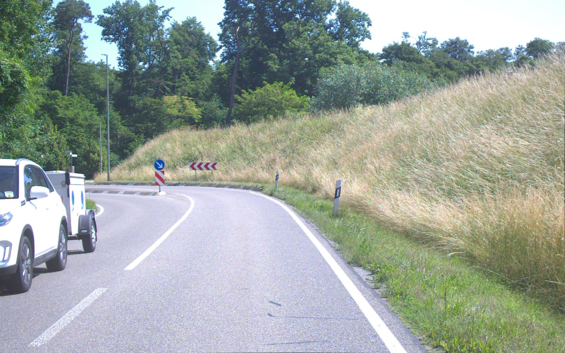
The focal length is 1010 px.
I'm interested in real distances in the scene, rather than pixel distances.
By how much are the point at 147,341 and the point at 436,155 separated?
21594 millimetres

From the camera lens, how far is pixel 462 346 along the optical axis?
25.3 feet

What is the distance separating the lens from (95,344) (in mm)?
8366

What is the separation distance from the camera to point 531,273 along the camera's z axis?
1245 cm

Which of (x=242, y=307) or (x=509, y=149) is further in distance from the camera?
(x=509, y=149)

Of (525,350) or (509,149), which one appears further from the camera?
(509,149)

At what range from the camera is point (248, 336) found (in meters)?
8.59

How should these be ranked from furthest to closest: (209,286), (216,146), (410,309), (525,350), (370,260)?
1. (216,146)
2. (370,260)
3. (209,286)
4. (410,309)
5. (525,350)

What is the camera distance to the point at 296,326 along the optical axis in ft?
29.7

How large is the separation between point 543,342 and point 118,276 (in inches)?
283

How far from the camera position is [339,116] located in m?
66.2

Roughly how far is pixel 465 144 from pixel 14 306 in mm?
17388

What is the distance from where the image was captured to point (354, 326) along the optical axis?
918cm

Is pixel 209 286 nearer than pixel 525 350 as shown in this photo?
No

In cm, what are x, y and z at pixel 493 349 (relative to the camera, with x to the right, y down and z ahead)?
(156, 128, 740)

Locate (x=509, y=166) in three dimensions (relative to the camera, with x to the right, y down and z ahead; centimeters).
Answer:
(460, -12, 2025)

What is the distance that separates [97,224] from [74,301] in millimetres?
6851

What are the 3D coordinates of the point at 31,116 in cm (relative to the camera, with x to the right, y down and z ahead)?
(-935, -210, 3788)

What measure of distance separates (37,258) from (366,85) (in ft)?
209

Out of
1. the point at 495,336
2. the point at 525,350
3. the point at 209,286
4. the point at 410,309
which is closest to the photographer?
the point at 525,350

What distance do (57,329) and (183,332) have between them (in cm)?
117

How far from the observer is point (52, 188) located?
43.0 feet

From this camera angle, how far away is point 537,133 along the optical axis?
23.5 m
